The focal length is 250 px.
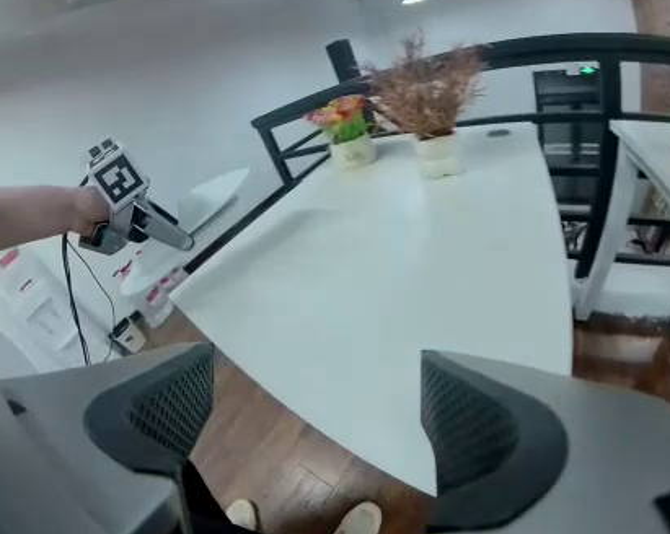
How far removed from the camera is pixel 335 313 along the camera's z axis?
0.30m

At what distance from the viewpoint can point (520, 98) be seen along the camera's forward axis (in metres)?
3.19

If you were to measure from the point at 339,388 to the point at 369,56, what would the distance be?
5779 millimetres

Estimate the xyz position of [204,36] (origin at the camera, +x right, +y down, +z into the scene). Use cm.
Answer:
(-134.6, -236.1, 167.0)

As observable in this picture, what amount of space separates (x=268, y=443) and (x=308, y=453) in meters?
0.19

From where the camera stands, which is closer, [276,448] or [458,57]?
[458,57]

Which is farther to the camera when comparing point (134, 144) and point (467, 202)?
point (134, 144)

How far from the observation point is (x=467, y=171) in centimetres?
42.8

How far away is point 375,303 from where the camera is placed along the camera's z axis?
285 millimetres

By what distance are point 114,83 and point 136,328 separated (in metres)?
2.07

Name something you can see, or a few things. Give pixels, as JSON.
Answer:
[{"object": "slipper", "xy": [361, 528]}]

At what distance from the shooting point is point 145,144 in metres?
1.64

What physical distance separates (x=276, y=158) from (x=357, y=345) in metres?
1.26

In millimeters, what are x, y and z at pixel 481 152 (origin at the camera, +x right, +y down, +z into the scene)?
(332, -246, 466)

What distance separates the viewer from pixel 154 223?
294 mm

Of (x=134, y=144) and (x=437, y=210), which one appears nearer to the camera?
(x=437, y=210)

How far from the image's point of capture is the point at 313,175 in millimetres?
718

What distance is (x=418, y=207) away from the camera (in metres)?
0.40
